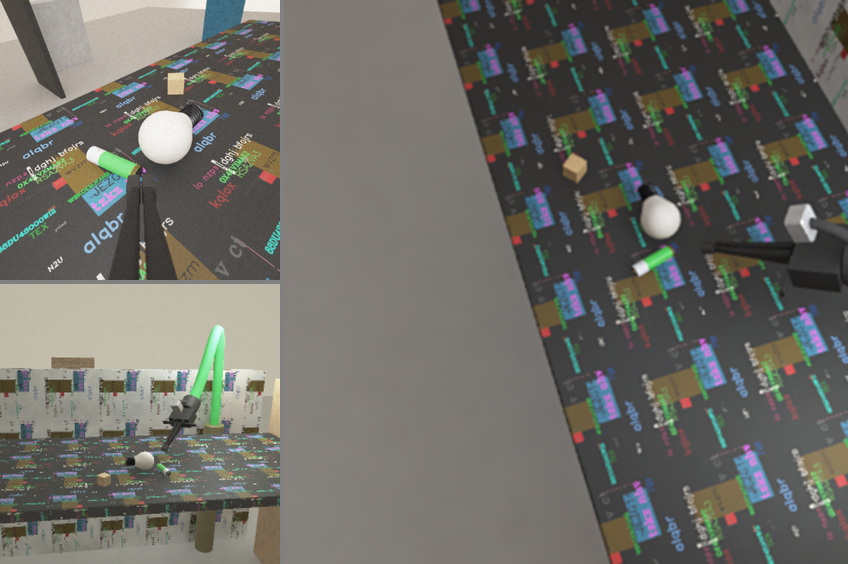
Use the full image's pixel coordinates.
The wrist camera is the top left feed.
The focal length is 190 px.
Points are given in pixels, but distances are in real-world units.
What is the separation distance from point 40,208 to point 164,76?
317 millimetres

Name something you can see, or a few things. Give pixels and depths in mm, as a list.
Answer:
- battery [113,162]: 199 mm
- bulb [169,134]: 177 mm
- cube [175,83]: 316 mm

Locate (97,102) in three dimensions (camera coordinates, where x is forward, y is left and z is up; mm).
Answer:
(332, 74, 66)

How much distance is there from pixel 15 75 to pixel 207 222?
8.753 feet

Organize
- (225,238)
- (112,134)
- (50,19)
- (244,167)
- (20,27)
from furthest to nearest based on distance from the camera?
(50,19)
(20,27)
(112,134)
(244,167)
(225,238)

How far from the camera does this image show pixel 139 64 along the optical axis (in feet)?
6.944

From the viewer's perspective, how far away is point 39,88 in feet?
6.173

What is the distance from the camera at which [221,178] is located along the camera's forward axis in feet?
0.635

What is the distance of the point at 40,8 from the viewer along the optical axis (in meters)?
1.809

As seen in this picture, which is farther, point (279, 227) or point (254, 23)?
point (254, 23)

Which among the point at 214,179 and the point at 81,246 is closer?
the point at 81,246

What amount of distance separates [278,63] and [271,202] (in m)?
0.343

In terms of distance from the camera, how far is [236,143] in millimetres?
229

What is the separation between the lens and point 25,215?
182 millimetres

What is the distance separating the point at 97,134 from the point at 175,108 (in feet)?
0.407

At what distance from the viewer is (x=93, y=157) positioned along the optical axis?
21.1cm

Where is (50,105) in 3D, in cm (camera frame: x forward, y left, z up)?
(159.8, 74.5, 28.6)

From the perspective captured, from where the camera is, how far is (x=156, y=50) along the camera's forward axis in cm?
244.0
